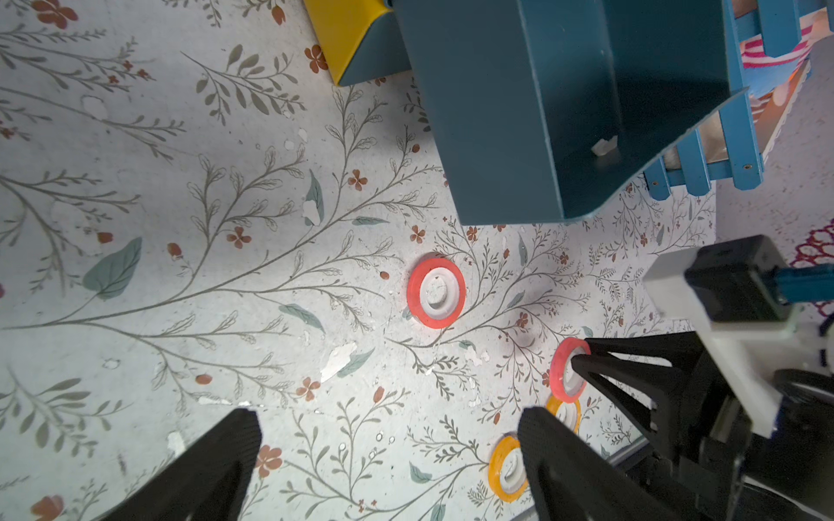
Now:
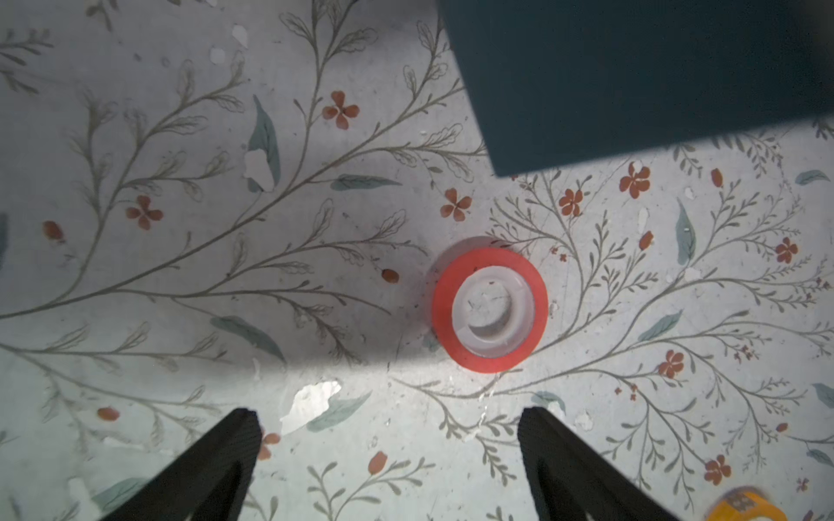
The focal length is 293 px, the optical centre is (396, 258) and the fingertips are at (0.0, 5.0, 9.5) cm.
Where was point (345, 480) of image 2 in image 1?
[360, 409]
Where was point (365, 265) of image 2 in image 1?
[371, 269]
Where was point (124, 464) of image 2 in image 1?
[212, 416]
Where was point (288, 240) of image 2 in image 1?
[327, 255]
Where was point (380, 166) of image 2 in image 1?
[378, 212]
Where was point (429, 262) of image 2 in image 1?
[405, 267]
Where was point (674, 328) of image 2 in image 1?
[522, 300]
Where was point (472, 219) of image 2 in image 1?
[426, 242]
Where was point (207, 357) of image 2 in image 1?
[275, 332]
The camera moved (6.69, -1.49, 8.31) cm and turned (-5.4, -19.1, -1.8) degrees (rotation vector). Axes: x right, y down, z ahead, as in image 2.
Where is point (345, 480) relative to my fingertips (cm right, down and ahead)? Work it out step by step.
Same point in image 1: (360, 409)
Lens distortion: small
Without the rotation = (360, 409) rotated by (5.4, 19.1, 1.8) degrees = (454, 377)
Parallax in x = 454 − 345 = 109 px
Pixels from centre = 454 − 396 = 58 px
Depth = (focal length × move right − pixels from centre × move ahead) / parallax = (293 × 6.69 − 58 × 8.31) / 109 = (1960.17 − 481.98) / 109 = 1478.19 / 109 = 13.6 cm
Right of the camera ≈ -2.4 cm
Down from the camera ≈ 9.7 cm
Offset = (right, down, depth) − fingertips = (-2.4, 9.7, 13.6) − (0.0, 5.0, 9.5) = (-2.4, 4.7, 4.1) cm
Would closing now pinch that exact spot? no
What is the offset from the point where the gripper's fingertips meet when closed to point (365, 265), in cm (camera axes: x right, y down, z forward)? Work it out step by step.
Same point in image 1: (371, 269)
Lens distortion: small
Without the rotation = (371, 269) rotated by (5.4, 19.1, 1.8) degrees = (470, 242)
Parallax in x = 470 − 365 = 105 px
Pixels from centre = 470 − 396 = 74 px
Depth = (focal length × move right − pixels from centre × move ahead) / parallax = (293 × 6.69 − 74 × 8.31) / 105 = (1960.17 − 614.94) / 105 = 1345.23 / 105 = 12.8 cm
Right of the camera = (x − centre x) × depth / focal length = (365 − 396) × 12.8 / 293 = -1.4 cm
Down from the camera = (y − centre y) × depth / focal length = (265 − 258) × 12.8 / 293 = 0.3 cm
Offset = (right, down, depth) − fingertips = (-1.4, 0.3, 12.8) − (0.0, 5.0, 9.5) = (-1.4, -4.7, 3.3) cm
Would closing now pinch that exact spot? no
